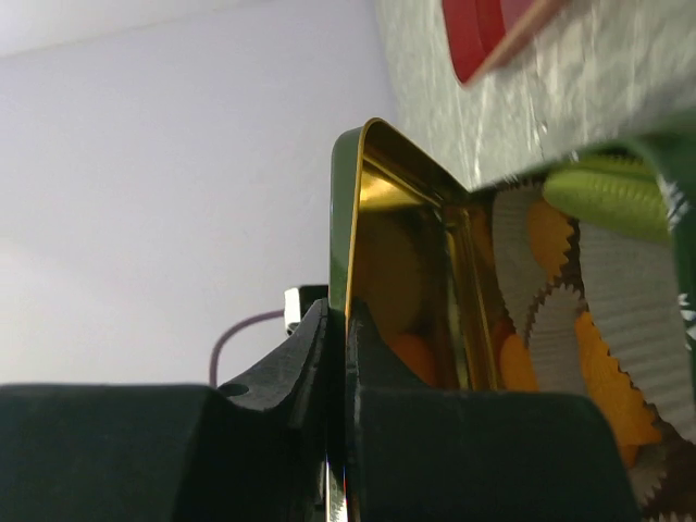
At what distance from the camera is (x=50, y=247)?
0.76 m

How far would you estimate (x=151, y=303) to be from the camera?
2.462 ft

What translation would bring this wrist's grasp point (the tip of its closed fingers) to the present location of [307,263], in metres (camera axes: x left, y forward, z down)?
(0.080, 0.596, -0.010)

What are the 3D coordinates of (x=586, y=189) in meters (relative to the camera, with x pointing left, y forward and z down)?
(-0.070, 0.130, -0.021)

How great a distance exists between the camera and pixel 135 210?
75.7 cm

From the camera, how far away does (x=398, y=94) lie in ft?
2.15

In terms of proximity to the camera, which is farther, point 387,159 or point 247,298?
point 247,298

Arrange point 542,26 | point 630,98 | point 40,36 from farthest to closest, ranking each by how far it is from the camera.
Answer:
point 40,36
point 542,26
point 630,98

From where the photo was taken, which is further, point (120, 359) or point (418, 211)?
point (120, 359)

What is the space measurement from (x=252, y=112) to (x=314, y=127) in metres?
0.12

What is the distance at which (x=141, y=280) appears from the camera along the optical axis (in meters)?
0.75

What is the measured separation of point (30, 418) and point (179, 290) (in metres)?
0.77

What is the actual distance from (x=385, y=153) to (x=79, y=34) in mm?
846

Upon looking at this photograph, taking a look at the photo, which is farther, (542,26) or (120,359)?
(120,359)

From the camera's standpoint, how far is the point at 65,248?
2.483ft

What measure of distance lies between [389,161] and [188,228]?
0.66 metres

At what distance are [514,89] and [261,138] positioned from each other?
0.59 meters

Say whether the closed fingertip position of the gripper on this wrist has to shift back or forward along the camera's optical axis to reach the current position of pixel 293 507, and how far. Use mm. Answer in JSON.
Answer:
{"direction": "back", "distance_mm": 78}

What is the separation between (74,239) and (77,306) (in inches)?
4.66

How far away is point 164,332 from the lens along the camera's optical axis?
74.8cm

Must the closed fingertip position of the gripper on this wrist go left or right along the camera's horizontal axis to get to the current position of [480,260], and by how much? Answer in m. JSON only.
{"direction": "right", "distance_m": 0.066}

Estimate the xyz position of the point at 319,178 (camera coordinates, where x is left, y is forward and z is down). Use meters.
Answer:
(0.065, 0.750, -0.140)

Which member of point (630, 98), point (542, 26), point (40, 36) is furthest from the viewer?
point (40, 36)

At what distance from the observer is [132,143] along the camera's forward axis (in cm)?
76.1

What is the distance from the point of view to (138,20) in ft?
2.44

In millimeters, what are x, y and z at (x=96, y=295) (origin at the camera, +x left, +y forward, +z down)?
(461, 753, 65)

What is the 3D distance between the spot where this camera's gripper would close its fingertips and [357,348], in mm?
50
